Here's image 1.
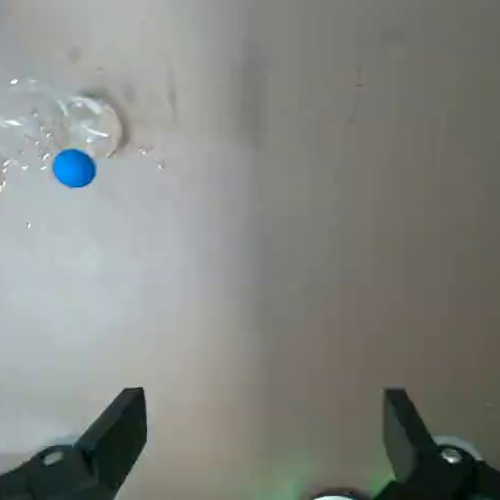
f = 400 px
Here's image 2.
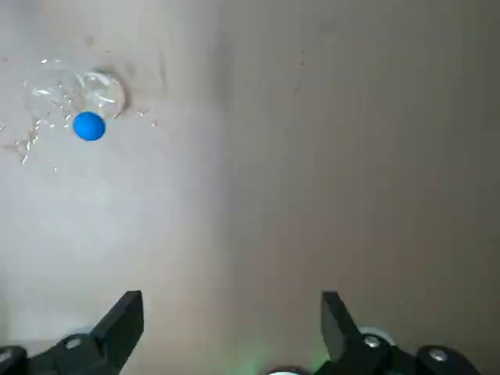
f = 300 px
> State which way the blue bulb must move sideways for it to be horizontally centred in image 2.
Right.
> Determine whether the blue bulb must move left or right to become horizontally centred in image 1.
Right.
